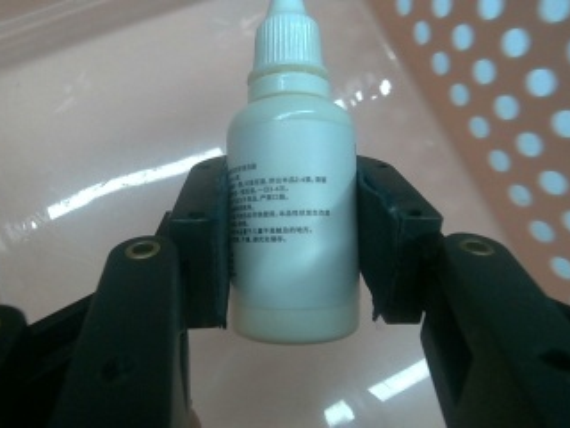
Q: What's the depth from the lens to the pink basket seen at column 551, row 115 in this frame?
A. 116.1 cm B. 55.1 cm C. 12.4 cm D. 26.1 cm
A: C
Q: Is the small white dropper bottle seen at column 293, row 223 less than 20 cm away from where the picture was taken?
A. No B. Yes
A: B
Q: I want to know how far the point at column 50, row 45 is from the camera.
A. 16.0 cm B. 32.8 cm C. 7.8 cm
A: A
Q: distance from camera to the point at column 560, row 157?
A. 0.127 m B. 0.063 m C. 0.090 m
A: A
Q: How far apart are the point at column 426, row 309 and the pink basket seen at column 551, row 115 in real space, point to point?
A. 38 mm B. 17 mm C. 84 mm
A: C
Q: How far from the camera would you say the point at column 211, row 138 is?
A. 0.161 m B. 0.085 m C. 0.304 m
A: A
